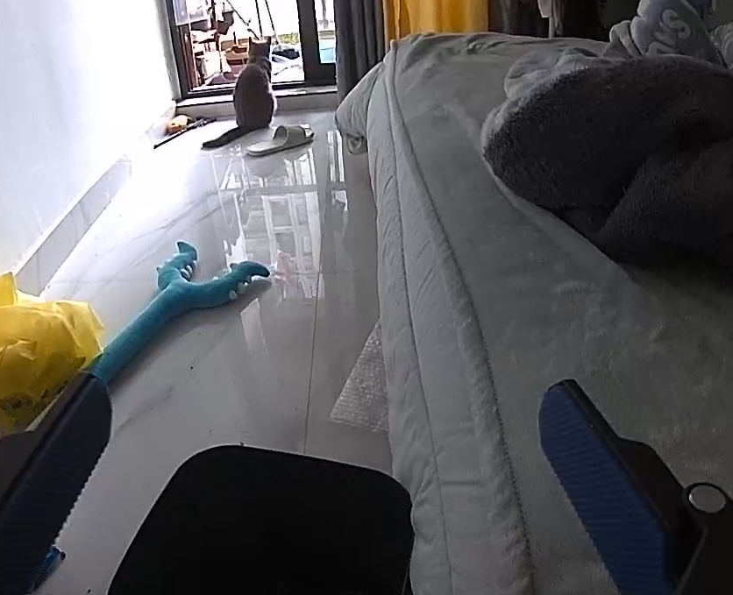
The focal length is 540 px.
the point at (337, 102) depth value:
212cm
which nearer the point at (238, 259) or the point at (161, 428):
the point at (161, 428)
sensor-to-point at (437, 150) distance:
63cm
